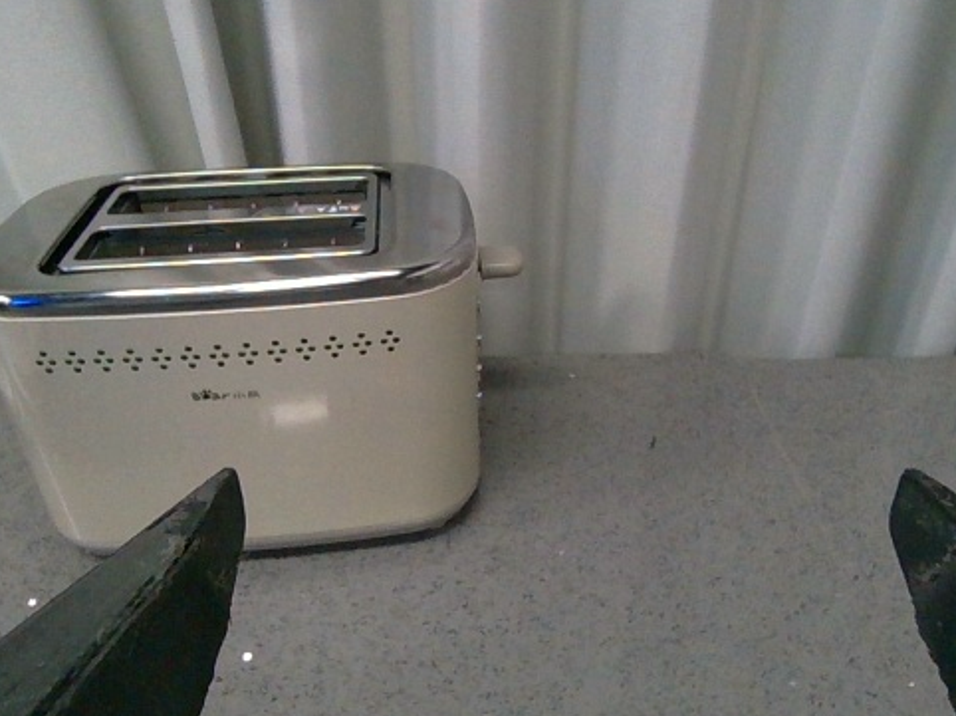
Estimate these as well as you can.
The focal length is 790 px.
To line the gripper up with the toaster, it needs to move 114 mm to the left.
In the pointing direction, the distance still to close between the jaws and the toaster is 235 mm.
